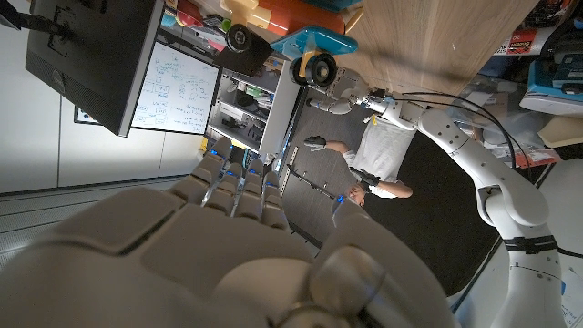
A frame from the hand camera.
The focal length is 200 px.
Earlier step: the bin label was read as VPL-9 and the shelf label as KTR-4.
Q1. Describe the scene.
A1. A grey robotic hand fills the foreground of a cluttered workspace, with a white robot arm on the right. A person in a light top is in the middle, near a wooden table with colourful toy-like items on it. A monitor and a whiteboard with writing are on the left.

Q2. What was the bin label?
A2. The bin label was VPL-9.

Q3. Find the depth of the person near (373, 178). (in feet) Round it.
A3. 5

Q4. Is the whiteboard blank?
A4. No, the whiteboard has writing on it.

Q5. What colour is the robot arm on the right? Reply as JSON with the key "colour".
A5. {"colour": "white"}

